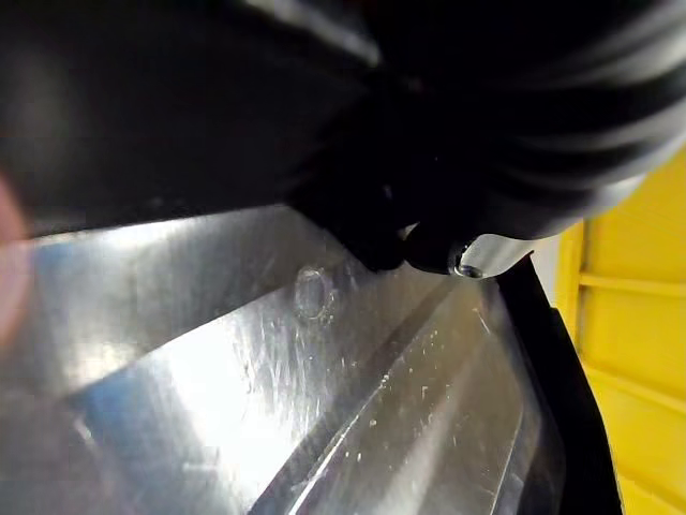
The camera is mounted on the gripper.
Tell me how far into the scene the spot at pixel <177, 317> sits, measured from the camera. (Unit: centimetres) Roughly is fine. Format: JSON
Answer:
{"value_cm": 6}
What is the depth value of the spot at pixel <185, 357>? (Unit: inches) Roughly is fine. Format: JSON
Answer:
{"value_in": 2}
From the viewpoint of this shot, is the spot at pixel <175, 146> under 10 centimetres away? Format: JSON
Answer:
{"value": true}
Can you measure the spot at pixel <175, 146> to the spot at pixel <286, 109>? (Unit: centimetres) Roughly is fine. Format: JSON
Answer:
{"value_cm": 2}
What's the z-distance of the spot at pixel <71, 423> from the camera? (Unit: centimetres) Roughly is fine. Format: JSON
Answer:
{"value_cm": 5}
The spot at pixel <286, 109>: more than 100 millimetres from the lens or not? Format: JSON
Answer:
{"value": false}
